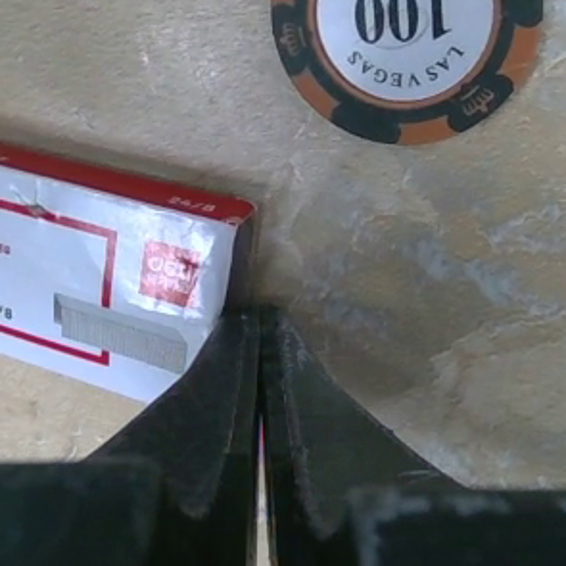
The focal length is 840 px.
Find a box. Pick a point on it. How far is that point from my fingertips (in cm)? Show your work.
Where the fingertips would meet: pixel (257, 372), depth ≈ 14.8 cm
Box: pixel (58, 259), depth ≈ 14.4 cm
Forward = object depth - fingertip depth = 14.4 - 14.8 = -0.4 cm
Right of the fingertips ≈ -3.4 cm
Down from the fingertips ≈ -2.0 cm
Straight-line distance = √(forward² + right² + down²) = √((-0.4)² + (-3.4)² + (-2.0)²) = 4.0 cm
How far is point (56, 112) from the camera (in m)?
0.149
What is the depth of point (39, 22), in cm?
14.4
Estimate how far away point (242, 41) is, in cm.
13.4
